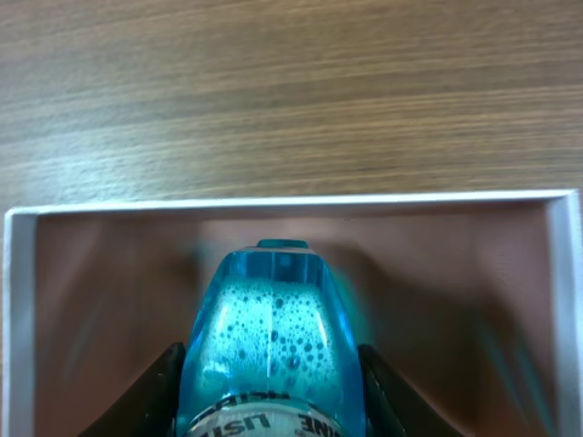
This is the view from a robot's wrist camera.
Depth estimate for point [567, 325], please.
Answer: 125 mm
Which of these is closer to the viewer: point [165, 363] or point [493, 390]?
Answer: point [165, 363]
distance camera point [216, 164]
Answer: 229 mm
